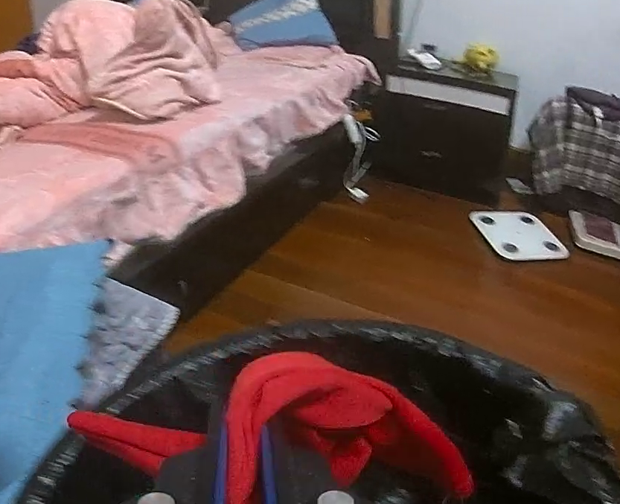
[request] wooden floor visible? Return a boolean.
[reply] true
